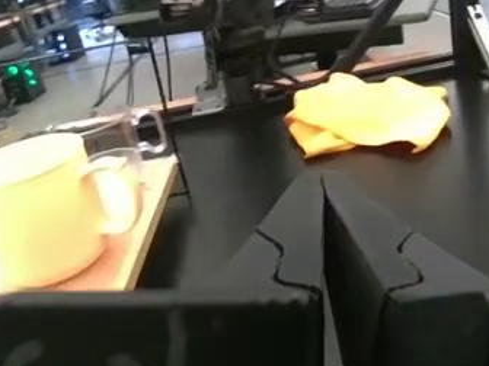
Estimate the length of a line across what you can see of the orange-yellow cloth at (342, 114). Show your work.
Real size ≈ 19.7 cm
Opposite edges: (285, 117), (448, 110)
Size in the image = sqrt((448 - 285)^2 + (117 - 110)^2) = 163 px
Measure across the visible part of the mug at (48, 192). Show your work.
Real size ≈ 10.4 cm
Opposite edges: (28, 140), (79, 271)
Size in the image = sqrt((79 - 28)^2 + (271 - 140)^2) = 141 px
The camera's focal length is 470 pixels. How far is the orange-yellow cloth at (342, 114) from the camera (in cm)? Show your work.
Depth = focal length * real size / size in the image = 470 * 19.7 / 163 = 56.8 cm
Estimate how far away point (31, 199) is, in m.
0.294
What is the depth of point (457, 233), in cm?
36.8
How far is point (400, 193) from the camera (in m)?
0.439
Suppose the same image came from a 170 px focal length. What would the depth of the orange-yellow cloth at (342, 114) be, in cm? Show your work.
Depth = focal length * real size / size in the image = 170 * 19.7 / 163 = 20.5 cm
